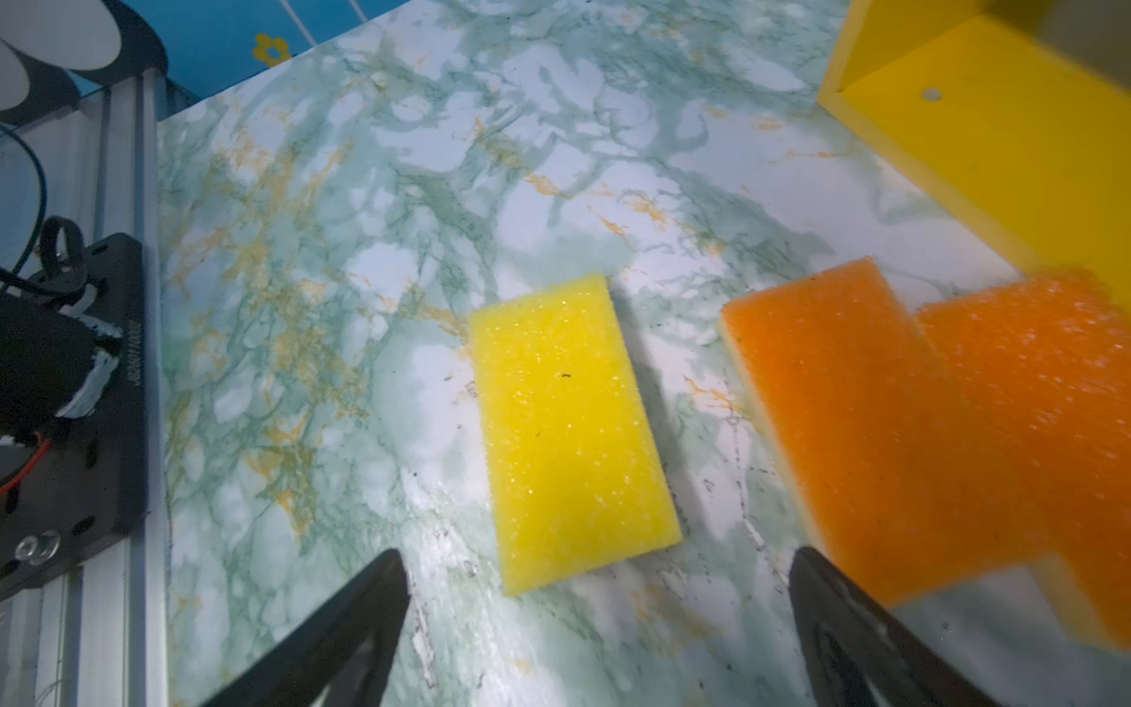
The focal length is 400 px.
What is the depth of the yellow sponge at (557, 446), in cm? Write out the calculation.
Actual span ≈ 11.6 cm
Endpoints: (513, 300), (594, 568)
Span in the image = √((594 - 513)² + (568 - 300)²) = 280 px
Depth = focal length · actual span / span in the image = 400 · 11.6 / 280 = 16.6 cm
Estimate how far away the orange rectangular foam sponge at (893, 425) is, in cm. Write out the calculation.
Actual span ≈ 7.5 cm
Endpoints: (781, 471), (962, 397)
Span in the image = √((962 - 781)² + (471 - 397)²) = 196 px
Depth = focal length · actual span / span in the image = 400 · 7.5 / 196 = 15.3 cm
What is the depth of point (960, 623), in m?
0.143
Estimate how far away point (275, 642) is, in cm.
16.8
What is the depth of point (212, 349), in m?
0.234
